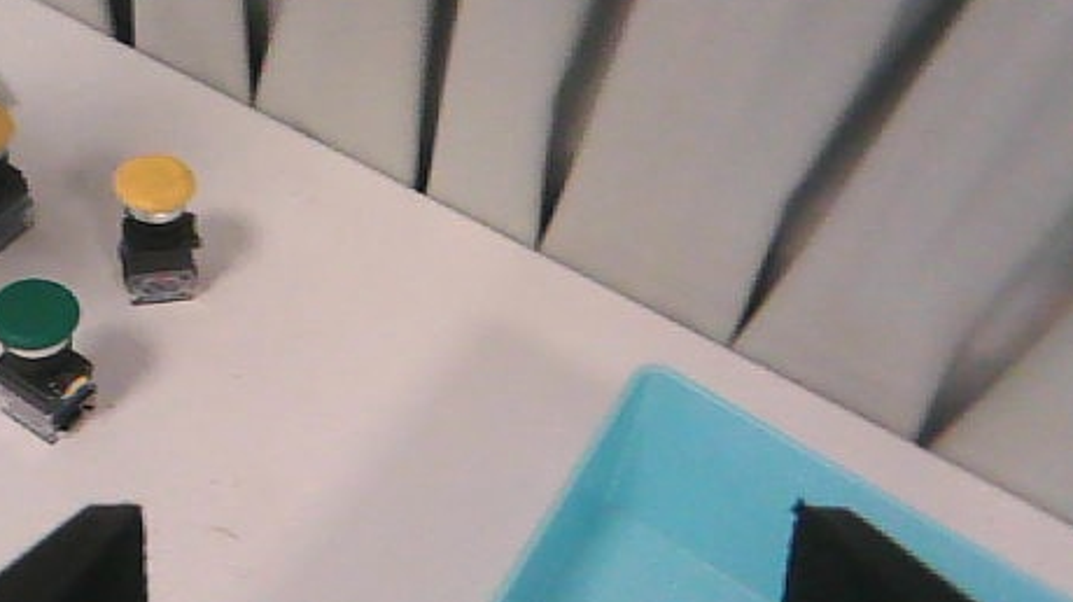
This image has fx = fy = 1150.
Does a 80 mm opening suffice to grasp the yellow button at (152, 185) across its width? yep
